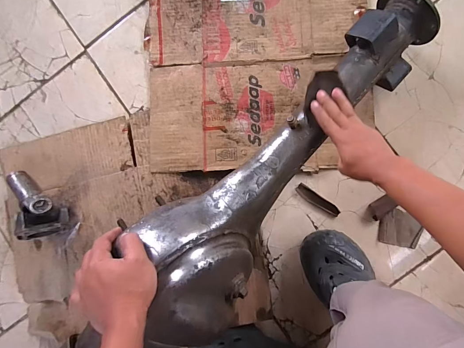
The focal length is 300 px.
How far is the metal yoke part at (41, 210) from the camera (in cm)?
64.5
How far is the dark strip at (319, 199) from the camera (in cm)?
62.2
